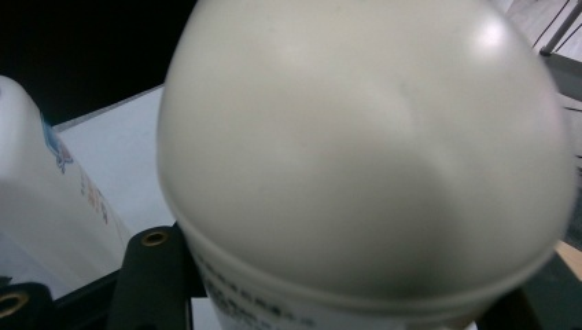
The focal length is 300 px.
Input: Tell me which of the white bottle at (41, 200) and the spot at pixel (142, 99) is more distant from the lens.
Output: The spot at pixel (142, 99), I'd say.
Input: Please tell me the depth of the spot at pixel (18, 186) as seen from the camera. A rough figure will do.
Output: The spot at pixel (18, 186) sits about 16 cm away.
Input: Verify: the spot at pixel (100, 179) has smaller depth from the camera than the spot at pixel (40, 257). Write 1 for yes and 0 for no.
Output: 0
